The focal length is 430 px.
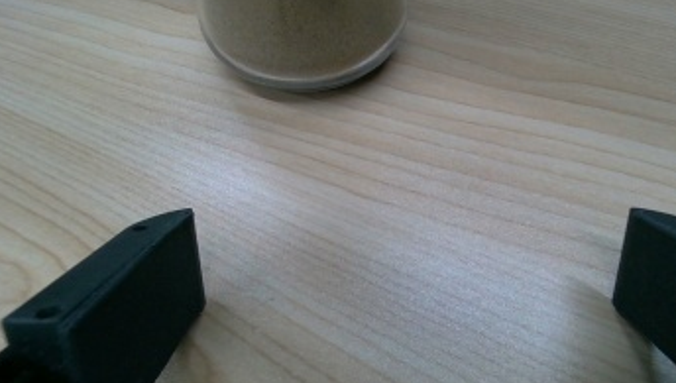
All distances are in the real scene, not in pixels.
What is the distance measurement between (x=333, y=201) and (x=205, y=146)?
0.048m

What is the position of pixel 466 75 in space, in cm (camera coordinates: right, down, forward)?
(4.9, -4.4, 15.9)

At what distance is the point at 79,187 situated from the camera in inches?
5.26

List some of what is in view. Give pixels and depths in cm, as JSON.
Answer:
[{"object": "jar", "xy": [301, 16], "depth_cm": 13.4}]

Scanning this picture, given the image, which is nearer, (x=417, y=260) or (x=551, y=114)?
(x=417, y=260)

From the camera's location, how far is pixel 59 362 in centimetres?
5.5

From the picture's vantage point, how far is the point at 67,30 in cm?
18.7

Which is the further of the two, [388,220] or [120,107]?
[120,107]

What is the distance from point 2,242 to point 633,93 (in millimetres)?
209

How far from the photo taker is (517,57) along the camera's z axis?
0.542 ft

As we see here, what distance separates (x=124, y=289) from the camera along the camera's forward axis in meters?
0.064

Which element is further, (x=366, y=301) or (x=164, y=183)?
(x=164, y=183)

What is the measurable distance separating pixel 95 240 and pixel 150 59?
8.2cm

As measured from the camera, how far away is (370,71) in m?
0.162

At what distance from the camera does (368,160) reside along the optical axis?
0.444 feet

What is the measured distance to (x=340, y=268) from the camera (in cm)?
11.3

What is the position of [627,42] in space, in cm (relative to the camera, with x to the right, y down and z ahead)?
(12.1, -6.3, 17.0)

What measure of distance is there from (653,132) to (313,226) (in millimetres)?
120
